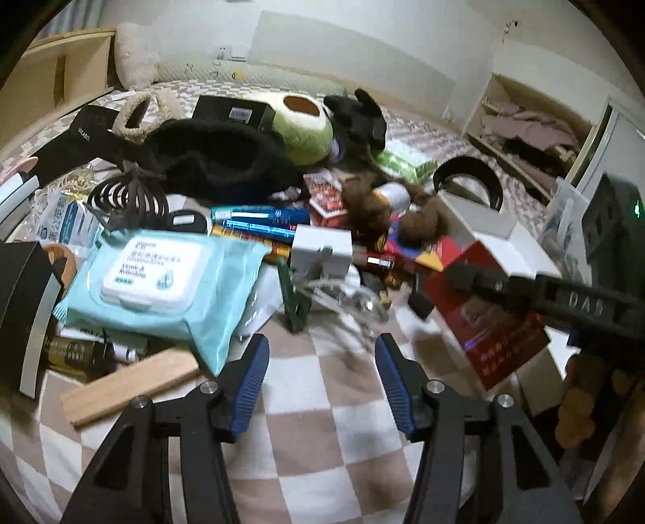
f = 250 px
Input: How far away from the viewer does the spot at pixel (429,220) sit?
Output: Roughly 222 millimetres.
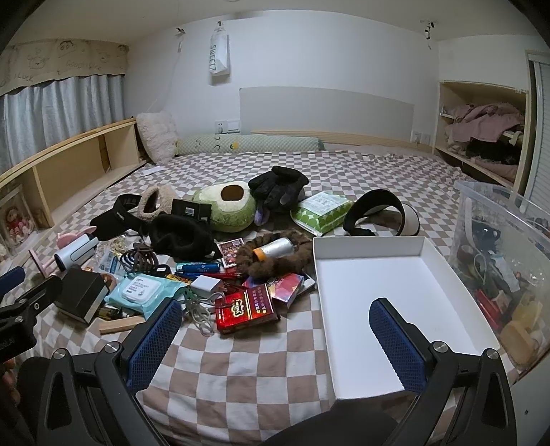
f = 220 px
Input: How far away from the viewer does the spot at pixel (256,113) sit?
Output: Roughly 1275 millimetres.
